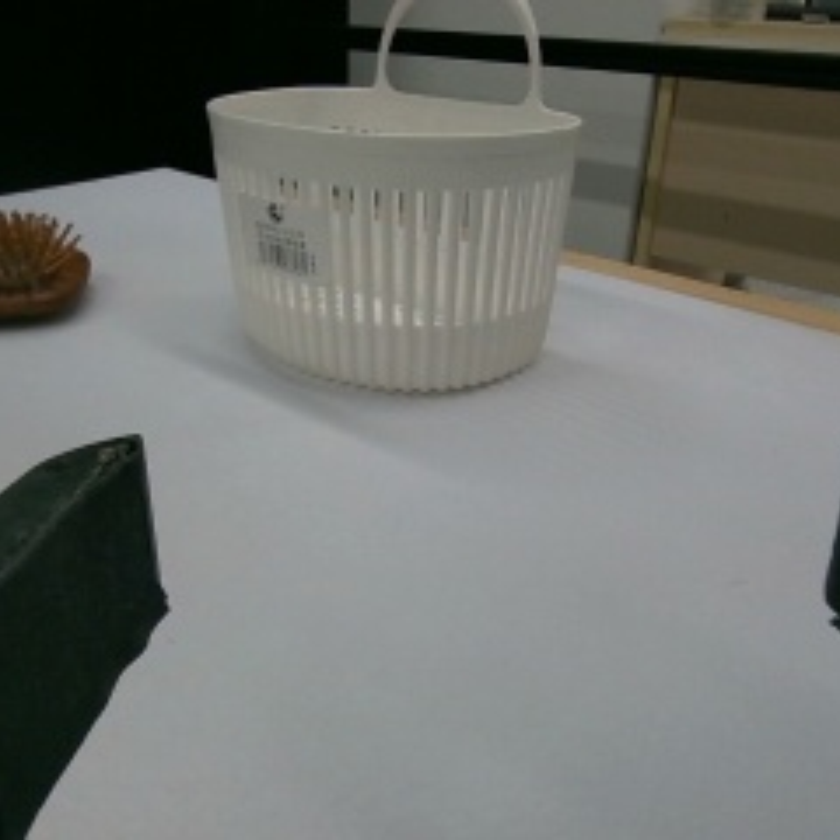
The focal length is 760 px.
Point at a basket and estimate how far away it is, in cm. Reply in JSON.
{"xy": [393, 190], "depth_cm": 26.7}
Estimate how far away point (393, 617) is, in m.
0.200
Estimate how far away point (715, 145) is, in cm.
135.4
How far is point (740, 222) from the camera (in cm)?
138.5
